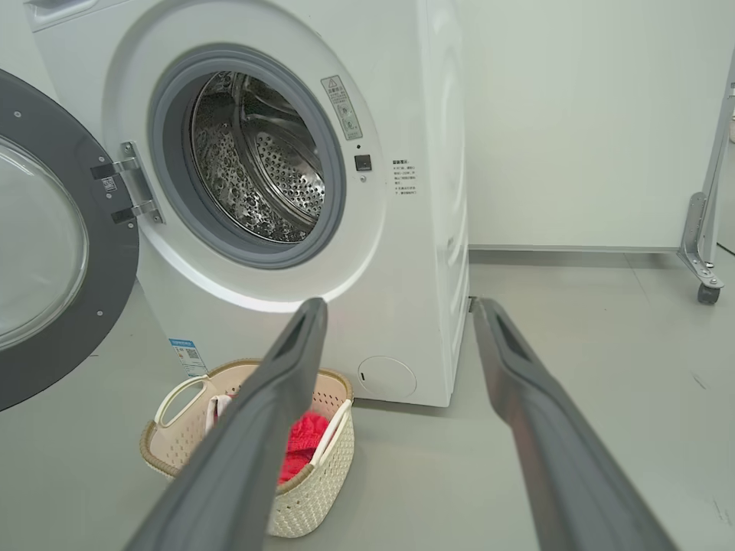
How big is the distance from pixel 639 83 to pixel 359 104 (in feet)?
2.39

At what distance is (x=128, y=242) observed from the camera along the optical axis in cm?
58.9

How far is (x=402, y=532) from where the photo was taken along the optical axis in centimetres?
49.4

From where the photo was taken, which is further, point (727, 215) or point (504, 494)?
point (727, 215)

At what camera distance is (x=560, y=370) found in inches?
28.14

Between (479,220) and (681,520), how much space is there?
784 millimetres

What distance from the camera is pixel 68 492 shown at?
24.52 inches

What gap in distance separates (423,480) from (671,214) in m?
0.89

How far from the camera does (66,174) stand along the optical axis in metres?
0.51

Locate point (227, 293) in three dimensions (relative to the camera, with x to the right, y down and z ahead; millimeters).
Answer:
(-241, 32, 662)

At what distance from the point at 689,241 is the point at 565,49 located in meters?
0.58

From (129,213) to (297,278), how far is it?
0.27 m

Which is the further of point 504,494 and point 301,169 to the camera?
point 301,169

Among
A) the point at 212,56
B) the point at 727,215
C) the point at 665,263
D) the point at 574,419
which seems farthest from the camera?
the point at 727,215

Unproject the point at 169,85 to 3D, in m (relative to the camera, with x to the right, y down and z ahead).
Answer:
(-0.268, -0.258, 0.513)

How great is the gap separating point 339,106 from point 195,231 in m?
0.33

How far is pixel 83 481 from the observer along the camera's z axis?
636 millimetres

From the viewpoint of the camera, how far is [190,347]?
75.3cm

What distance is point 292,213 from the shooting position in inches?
32.40

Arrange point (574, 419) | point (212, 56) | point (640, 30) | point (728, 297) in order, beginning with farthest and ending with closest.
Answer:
point (728, 297), point (640, 30), point (212, 56), point (574, 419)

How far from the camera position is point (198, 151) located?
0.65 m

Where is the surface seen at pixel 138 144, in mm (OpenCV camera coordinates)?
(-347, -199, 577)

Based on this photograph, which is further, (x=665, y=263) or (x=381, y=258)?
(x=665, y=263)
